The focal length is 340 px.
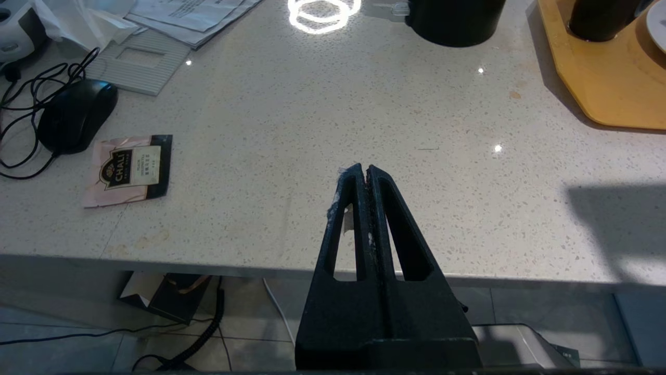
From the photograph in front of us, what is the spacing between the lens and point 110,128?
430 mm

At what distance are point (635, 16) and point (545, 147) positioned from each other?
258 millimetres

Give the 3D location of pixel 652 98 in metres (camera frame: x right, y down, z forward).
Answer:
(0.412, -0.121, 0.430)

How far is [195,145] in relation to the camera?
413 millimetres

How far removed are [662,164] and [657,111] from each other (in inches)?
3.31

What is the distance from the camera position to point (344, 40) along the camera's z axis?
0.51 metres

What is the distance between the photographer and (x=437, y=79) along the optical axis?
1.514 ft

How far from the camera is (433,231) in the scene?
1.143 ft

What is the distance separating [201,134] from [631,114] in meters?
0.54

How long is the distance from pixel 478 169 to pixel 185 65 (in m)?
0.43

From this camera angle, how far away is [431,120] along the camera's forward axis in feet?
1.39

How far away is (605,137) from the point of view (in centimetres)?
40.4

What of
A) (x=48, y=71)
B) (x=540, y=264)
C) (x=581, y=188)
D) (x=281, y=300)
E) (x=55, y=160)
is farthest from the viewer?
(x=281, y=300)

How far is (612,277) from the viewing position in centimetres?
32.1

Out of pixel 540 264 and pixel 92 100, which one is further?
pixel 92 100

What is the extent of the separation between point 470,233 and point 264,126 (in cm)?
27.4

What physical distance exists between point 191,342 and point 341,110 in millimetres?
991

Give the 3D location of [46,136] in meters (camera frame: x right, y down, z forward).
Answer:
(-0.359, -0.069, 0.414)

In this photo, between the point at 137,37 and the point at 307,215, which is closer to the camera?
the point at 307,215

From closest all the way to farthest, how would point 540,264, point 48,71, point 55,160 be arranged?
point 540,264 < point 55,160 < point 48,71

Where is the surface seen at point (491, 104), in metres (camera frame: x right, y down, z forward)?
(0.206, -0.114, 0.436)

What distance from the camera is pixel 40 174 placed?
1.307ft

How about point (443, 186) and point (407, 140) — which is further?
point (407, 140)
